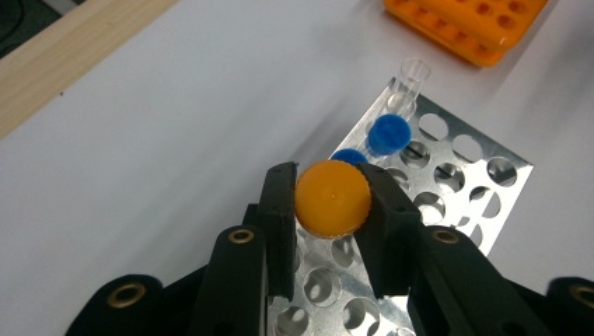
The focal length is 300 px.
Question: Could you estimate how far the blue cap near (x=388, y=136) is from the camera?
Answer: approximately 0.109 metres

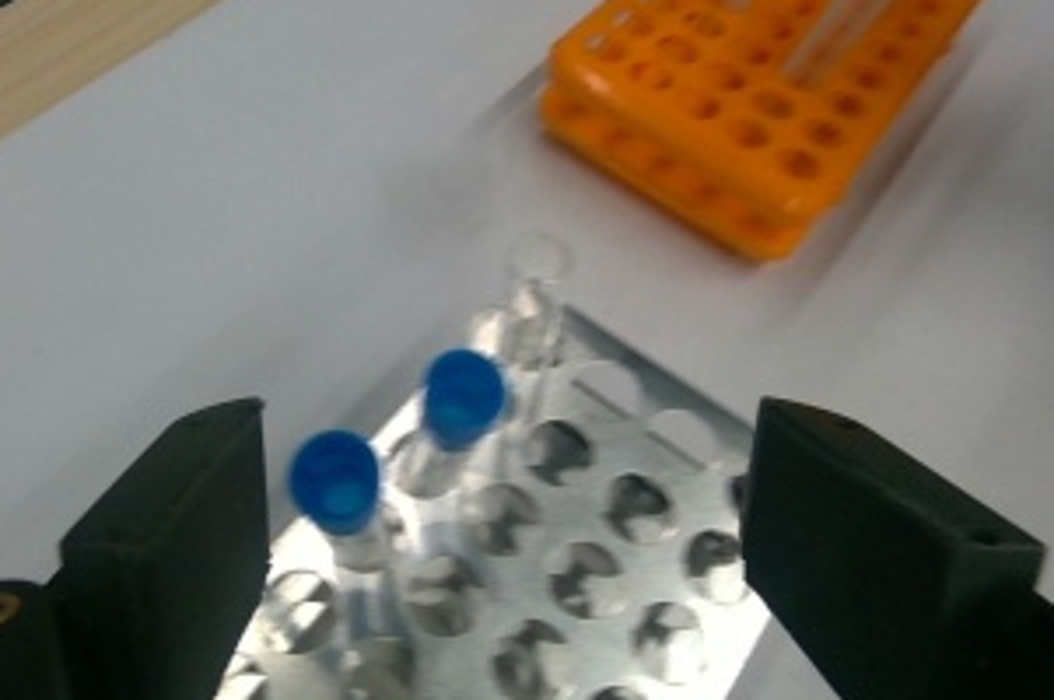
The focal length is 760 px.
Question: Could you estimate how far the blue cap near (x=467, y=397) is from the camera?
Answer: approximately 0.142 metres

